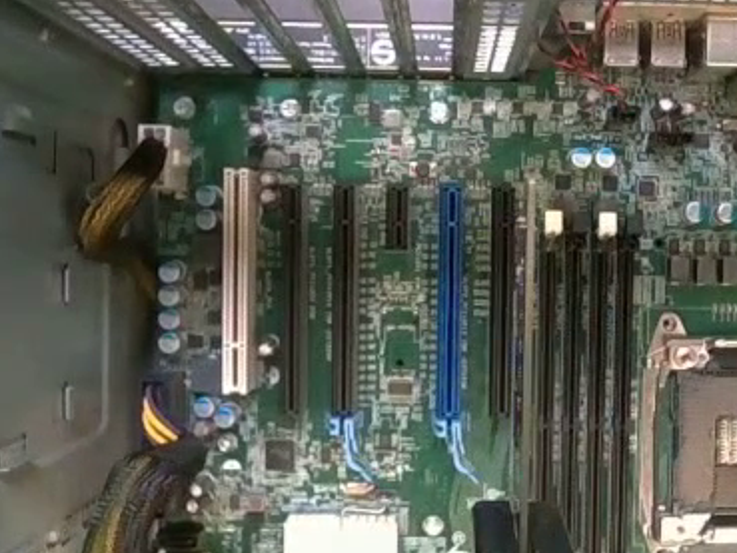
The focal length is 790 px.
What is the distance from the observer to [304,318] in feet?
1.028

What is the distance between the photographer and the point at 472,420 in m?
0.311

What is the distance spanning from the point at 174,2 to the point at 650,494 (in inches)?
9.67

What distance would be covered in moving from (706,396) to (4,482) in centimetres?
24.6

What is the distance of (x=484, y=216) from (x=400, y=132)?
4.7 cm

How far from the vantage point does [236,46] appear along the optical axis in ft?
0.904

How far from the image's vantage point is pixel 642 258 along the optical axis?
0.303m

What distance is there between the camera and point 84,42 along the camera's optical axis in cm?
27.3

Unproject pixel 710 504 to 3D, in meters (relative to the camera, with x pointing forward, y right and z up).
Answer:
(0.300, 0.137, -0.091)

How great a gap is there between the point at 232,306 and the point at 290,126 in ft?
0.243

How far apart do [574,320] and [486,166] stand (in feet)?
0.229

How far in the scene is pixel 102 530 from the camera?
238mm

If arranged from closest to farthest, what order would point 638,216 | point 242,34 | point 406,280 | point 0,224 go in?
point 0,224, point 242,34, point 638,216, point 406,280

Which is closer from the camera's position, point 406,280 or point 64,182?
point 64,182

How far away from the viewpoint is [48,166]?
253 mm

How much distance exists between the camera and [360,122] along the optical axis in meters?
0.313

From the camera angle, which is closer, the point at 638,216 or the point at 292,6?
the point at 292,6

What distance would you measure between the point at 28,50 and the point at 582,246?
197 millimetres

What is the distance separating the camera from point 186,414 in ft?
1.034

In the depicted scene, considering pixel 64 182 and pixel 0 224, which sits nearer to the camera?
pixel 0 224

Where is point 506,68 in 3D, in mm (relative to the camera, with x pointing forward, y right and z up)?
(288, 51, 77)

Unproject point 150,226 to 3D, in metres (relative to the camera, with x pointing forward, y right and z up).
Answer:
(0.318, -0.084, 0.019)

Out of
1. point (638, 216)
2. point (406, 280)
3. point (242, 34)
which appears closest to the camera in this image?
point (242, 34)
